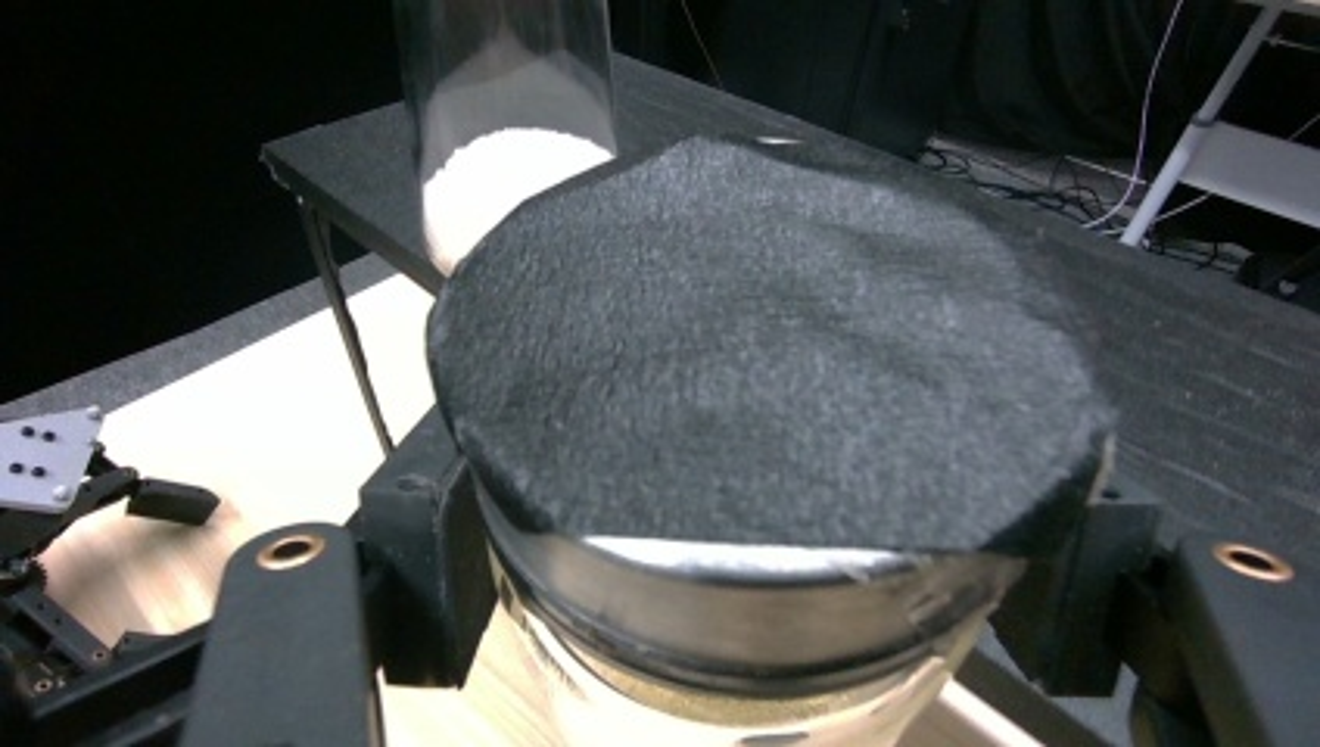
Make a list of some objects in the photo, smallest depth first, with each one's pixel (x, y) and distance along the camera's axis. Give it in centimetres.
1. clear container: [509, 101]; 17.2 cm
2. white metal desk: [1212, 154]; 152.9 cm

